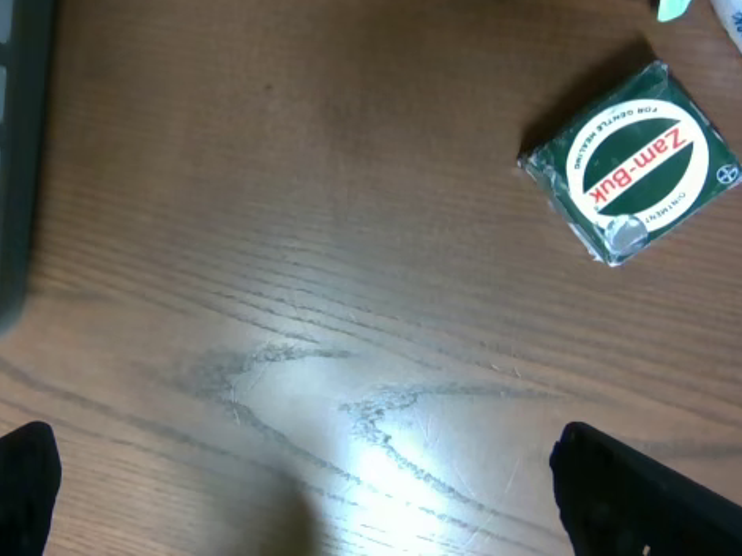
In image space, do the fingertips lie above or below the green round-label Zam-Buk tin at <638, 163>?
Below
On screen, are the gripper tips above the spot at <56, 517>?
Yes
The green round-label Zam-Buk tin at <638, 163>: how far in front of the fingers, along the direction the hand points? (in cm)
14.3cm
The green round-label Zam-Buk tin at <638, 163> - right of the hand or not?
Yes
